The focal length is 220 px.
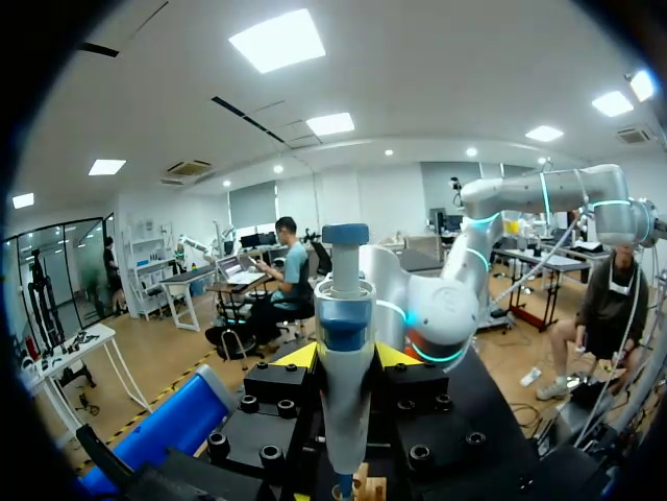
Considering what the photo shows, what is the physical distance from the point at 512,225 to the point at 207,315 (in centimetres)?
592.4

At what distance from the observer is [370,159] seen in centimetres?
446.5

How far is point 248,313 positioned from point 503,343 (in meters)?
2.752

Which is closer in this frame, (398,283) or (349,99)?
(398,283)

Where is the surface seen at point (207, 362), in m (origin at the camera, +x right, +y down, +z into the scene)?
(-1.403, 1.047, 1.797)

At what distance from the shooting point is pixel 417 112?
239.5cm

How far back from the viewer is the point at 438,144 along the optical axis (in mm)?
3523

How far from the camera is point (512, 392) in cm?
100.1

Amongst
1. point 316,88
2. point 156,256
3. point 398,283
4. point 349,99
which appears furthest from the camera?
point 156,256

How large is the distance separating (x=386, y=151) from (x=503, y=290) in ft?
10.999

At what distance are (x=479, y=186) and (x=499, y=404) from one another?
547 mm

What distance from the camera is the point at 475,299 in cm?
27.6

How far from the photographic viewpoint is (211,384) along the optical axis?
22.1 centimetres

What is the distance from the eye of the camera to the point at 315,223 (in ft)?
17.795

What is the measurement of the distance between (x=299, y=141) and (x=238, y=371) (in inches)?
133.52

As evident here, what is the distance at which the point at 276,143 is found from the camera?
315.4cm

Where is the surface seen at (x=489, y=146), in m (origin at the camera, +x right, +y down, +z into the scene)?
(2.909, -2.291, 3.297)

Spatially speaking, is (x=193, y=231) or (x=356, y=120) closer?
(x=356, y=120)

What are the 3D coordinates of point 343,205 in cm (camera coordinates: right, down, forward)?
(-1.4, -132.0, 512.3)

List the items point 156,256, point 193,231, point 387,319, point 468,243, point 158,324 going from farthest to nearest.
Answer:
point 193,231 > point 156,256 > point 158,324 > point 468,243 > point 387,319

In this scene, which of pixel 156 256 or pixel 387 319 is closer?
pixel 387 319

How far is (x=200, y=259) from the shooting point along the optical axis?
4.019 meters

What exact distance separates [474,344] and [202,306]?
4204 millimetres
